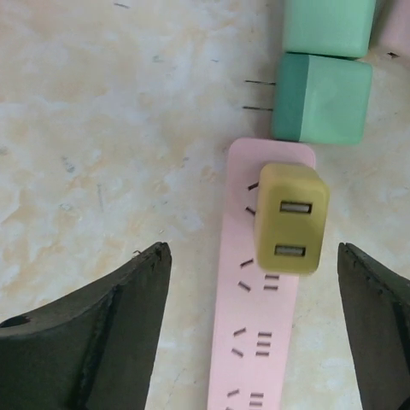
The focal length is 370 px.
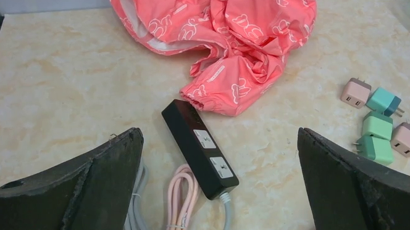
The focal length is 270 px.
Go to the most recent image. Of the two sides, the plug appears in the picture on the right.
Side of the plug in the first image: right.
